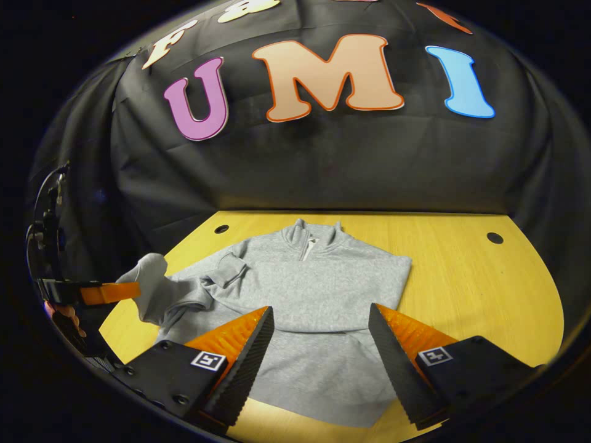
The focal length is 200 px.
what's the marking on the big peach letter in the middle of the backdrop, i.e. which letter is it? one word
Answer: m
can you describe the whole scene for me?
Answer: a grey zip-neck sweatshirt is lying partly folded on a yellow wooden table, with a gripper's black and orange fingers reaching in from the bottom. another arm with an orange tip is at the left by one of the sleeves. behind the table hangs a black cloth with big colourful letters on it.
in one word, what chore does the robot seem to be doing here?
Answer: folding
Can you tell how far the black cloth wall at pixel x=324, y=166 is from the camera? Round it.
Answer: Roughly 53 centimetres.
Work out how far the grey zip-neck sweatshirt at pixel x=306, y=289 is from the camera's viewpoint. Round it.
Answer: Roughly 35 centimetres.
